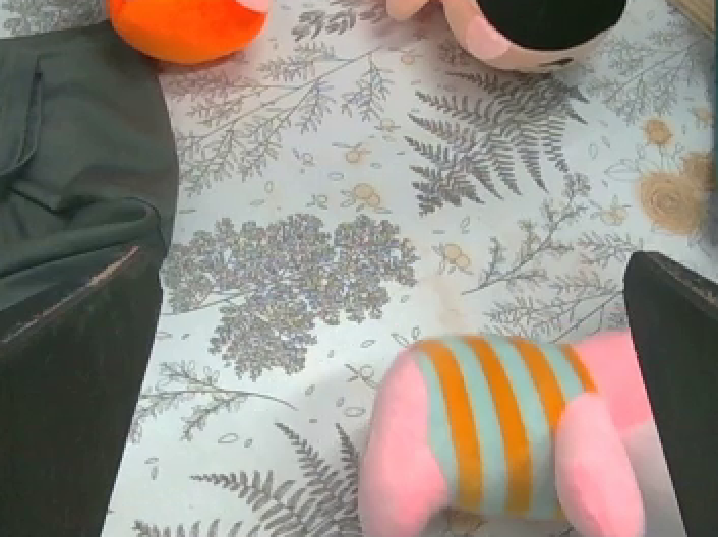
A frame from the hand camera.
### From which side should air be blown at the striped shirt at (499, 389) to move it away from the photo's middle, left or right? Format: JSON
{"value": "left"}

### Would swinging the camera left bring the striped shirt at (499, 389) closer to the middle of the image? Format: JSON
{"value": "no"}

